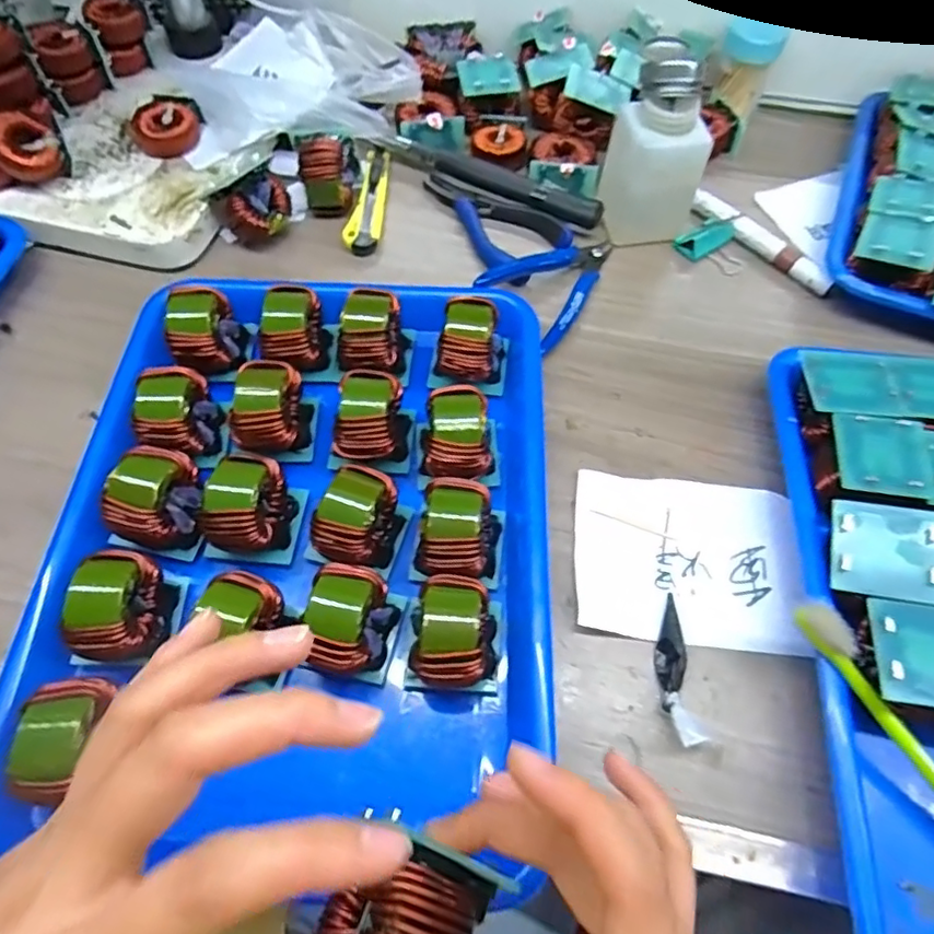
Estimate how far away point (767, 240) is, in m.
0.45
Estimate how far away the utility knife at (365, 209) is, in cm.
48.3
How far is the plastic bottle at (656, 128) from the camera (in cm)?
42.8
